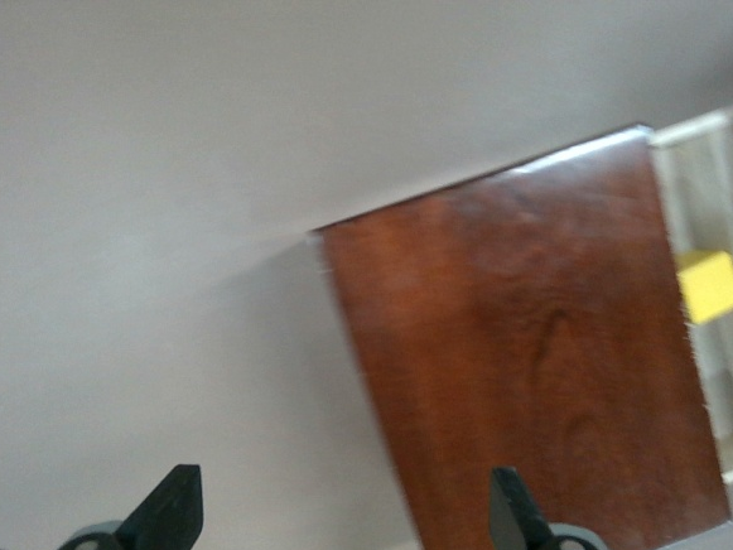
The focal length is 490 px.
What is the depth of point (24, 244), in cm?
54.5
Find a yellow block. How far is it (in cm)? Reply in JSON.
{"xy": [707, 271], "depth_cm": 42.9}
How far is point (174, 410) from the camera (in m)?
0.586
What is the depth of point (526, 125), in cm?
55.8
